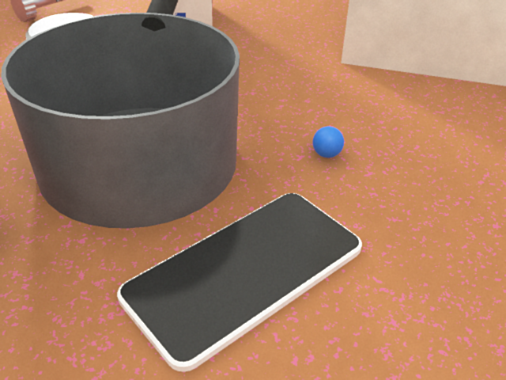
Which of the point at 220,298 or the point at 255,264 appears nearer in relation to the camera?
the point at 220,298

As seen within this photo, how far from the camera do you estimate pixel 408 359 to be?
12.41 inches

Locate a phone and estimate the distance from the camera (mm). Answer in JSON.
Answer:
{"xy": [236, 279], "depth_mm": 349}

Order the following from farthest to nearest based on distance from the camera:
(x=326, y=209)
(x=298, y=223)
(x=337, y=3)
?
(x=337, y=3)
(x=326, y=209)
(x=298, y=223)

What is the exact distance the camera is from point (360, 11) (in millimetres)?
565

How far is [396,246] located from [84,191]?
22.3 centimetres

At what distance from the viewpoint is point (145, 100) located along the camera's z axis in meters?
0.513

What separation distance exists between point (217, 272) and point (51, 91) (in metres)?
0.223

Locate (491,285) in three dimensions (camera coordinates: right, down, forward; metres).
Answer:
(0.158, 0.063, 0.360)

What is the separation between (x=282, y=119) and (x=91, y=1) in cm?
38.2

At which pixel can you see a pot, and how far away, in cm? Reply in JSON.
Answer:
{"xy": [127, 80], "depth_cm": 49.7}

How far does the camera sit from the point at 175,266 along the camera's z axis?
1.171ft

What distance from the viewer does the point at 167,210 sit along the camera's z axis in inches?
15.49

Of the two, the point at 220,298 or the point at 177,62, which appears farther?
the point at 177,62

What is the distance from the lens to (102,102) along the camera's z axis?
0.500 metres

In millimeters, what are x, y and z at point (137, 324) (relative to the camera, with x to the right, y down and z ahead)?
(-69, 80, 325)

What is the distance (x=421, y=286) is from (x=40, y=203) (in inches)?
11.24

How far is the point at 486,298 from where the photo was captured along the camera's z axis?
351 mm

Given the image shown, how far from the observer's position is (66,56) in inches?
17.92
